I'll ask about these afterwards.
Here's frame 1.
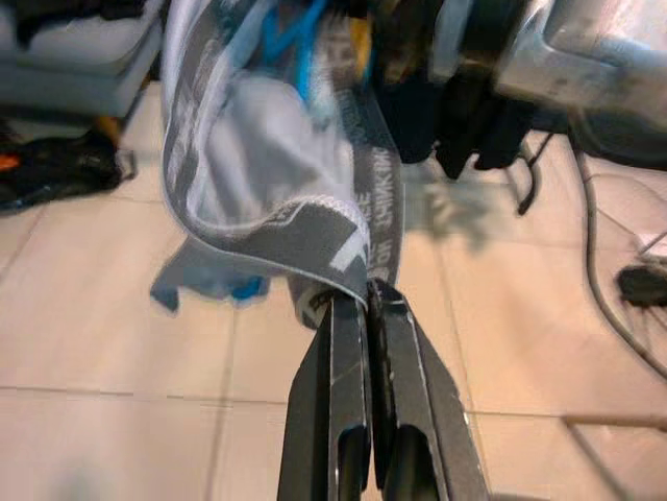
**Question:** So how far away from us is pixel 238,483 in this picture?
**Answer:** Approximately 0.864 m.

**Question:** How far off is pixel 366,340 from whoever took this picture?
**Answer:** Approximately 0.081 m.

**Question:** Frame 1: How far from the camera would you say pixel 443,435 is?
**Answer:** Approximately 0.065 m.

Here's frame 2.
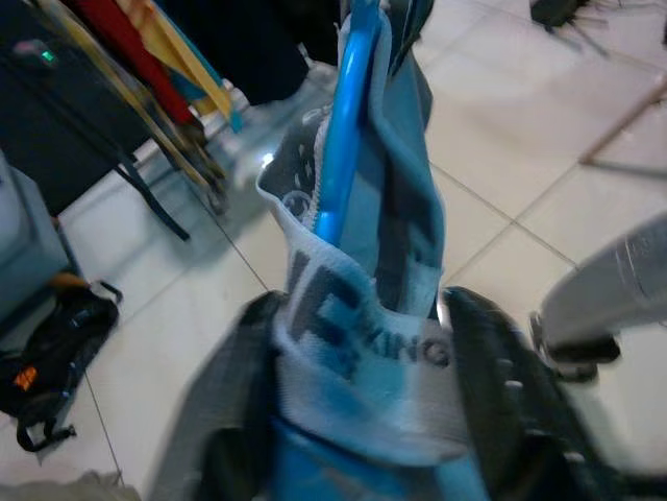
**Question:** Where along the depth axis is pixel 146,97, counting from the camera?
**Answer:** Approximately 1.005 m.

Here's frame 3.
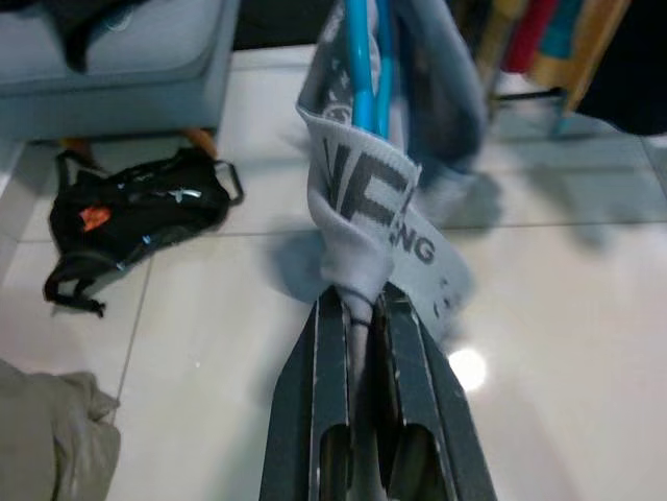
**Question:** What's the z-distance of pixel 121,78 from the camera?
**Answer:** Approximately 0.833 m.

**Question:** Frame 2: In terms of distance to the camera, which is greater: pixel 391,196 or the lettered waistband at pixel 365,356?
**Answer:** Pixel 391,196.

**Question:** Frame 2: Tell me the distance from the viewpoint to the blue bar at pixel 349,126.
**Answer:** Approximately 0.096 m.

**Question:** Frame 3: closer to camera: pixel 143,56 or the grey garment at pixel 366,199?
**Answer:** The grey garment at pixel 366,199.

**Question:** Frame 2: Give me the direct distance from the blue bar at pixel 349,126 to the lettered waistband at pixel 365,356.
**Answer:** Approximately 0.051 m.

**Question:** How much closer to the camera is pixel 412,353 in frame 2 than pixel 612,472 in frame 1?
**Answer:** 0.880 m.

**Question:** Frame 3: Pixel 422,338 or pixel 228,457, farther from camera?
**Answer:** Pixel 228,457.

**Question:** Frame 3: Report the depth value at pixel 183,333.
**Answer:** Approximately 0.907 m.

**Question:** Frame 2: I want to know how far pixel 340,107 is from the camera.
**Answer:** Approximately 0.096 m.

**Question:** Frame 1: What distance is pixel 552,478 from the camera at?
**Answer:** Approximately 0.942 m.

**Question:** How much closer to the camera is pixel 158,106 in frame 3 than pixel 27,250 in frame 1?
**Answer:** 0.175 m.

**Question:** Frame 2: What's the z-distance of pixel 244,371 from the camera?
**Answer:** Approximately 0.076 m.

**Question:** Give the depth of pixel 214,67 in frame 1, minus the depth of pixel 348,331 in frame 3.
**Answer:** 0.086 m.

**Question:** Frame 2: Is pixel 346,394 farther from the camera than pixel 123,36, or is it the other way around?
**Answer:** Pixel 123,36.

